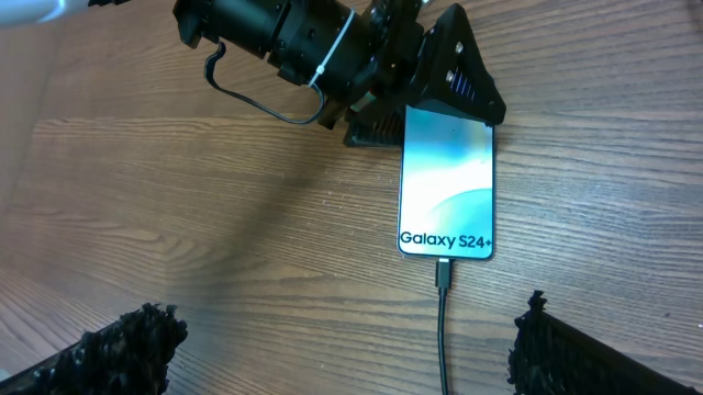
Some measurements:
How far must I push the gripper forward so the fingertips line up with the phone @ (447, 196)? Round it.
It's 0.20 m.
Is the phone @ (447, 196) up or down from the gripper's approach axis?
Move the gripper down.
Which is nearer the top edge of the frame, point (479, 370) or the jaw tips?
The jaw tips are nearer the top of the frame than point (479, 370).
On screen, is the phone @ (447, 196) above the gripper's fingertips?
Yes.
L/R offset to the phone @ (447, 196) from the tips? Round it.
Something like 0.08 m right.
